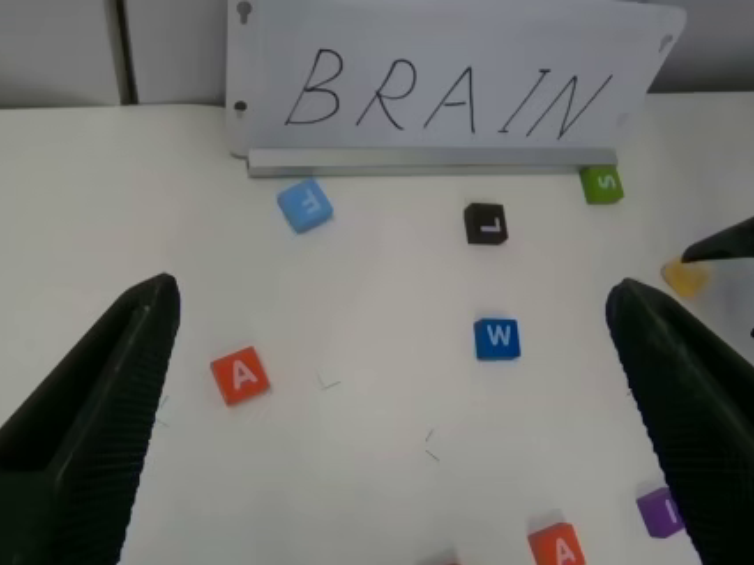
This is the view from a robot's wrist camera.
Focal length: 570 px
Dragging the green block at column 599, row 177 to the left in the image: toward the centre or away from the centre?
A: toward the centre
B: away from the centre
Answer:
A
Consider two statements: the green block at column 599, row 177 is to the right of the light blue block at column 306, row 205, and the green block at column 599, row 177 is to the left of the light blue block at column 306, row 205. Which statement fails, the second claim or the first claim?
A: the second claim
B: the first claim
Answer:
A
